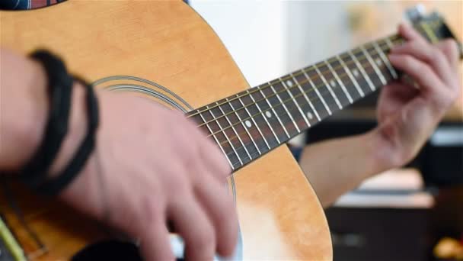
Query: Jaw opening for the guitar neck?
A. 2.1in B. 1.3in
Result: A. 2.1in
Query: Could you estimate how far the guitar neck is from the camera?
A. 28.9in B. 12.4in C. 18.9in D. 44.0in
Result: A. 28.9in
